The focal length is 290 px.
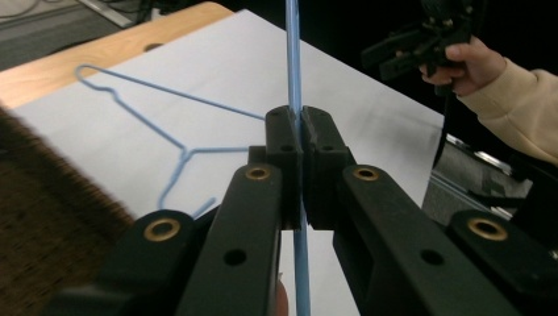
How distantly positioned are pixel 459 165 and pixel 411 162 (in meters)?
1.211

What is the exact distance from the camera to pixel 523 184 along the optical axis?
149.7 centimetres

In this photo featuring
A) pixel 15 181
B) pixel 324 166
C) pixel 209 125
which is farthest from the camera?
pixel 209 125

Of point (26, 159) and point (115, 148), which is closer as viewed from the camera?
point (26, 159)

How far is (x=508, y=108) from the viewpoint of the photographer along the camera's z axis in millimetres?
404

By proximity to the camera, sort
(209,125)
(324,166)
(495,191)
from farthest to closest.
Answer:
1. (495,191)
2. (209,125)
3. (324,166)

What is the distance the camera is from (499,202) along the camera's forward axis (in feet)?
4.271

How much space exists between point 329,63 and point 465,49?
0.905 ft

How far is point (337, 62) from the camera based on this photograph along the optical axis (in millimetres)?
605

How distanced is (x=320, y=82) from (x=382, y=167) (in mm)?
206

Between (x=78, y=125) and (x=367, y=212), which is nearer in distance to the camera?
(x=367, y=212)

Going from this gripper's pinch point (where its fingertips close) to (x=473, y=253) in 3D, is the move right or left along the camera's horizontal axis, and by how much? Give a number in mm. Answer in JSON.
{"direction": "right", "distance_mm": 35}

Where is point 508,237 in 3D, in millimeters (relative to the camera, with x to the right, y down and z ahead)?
(49, 17, 61)

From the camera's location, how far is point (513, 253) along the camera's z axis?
57 mm

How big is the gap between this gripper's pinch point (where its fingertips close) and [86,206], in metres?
0.203

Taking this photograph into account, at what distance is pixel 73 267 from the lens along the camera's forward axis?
255 millimetres

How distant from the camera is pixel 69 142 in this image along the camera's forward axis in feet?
1.096

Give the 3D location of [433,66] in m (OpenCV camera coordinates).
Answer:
(0.210, -0.125, 0.386)

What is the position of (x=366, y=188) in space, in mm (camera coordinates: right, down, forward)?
(23, 8, 74)

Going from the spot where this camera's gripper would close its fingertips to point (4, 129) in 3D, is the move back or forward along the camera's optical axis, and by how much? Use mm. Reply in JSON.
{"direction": "forward", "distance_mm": 124}

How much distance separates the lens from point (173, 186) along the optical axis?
33.3 centimetres

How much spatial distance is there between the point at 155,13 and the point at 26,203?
6.293 feet

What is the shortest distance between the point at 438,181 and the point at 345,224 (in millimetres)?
1449

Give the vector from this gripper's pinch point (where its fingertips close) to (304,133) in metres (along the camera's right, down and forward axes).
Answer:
(0.005, -0.004, -0.003)

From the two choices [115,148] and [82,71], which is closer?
[115,148]

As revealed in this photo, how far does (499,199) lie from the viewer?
4.291ft

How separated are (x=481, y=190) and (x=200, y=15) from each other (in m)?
1.445
